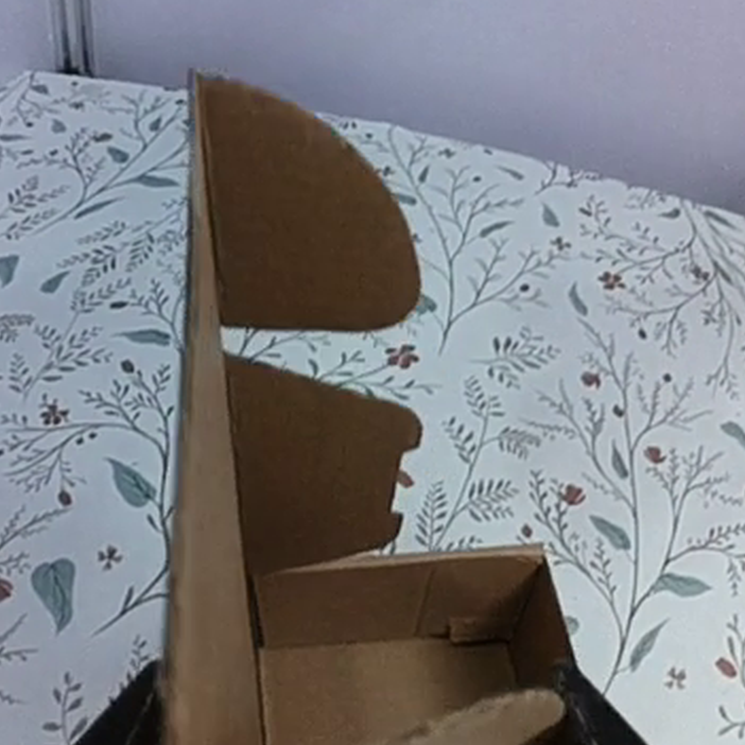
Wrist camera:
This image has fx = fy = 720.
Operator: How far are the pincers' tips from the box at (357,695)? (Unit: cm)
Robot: around 16.9 cm
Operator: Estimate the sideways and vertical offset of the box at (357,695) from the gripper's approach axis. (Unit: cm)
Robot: left 0.1 cm, then down 13.6 cm
